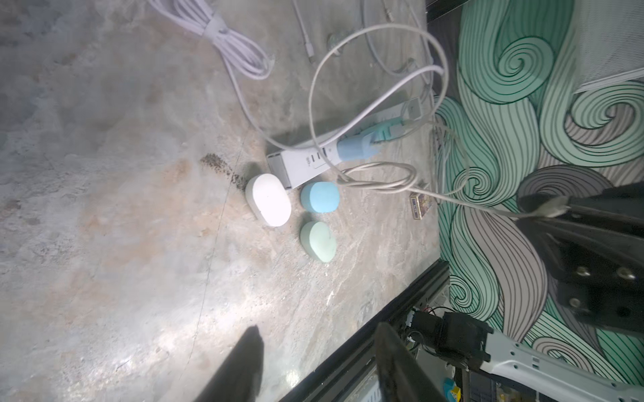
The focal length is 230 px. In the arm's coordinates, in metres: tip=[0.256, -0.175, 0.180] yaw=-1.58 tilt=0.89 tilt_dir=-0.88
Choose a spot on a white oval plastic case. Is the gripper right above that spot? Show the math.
White oval plastic case: pixel (268, 200)
Where the gripper would land: (196, 267)
Offset right in the picture: about 0.065 m
Offset up in the picture: about 0.064 m
Picture right, in the arm's axes = (cos(yaw), sin(yaw)) = (cos(-1.58), sin(-1.58)) = (-0.009, -1.000)
Picture up, in the arm's axes = (-sin(yaw), cos(yaw)) = (1.000, -0.009)
Move = offset right * picture right + offset up * picture up = 0.065 * (-0.009, -1.000) + 0.064 * (1.000, -0.009) = (0.063, -0.066) m
Target = tip + move = (0.256, -0.175) + (0.063, -0.066) = (0.319, -0.241) m
Distance to move = sqrt(0.063^2 + (-0.066)^2) = 0.091 m
Lined up (within 0.02 m)? 0.091 >= 0.02, so no
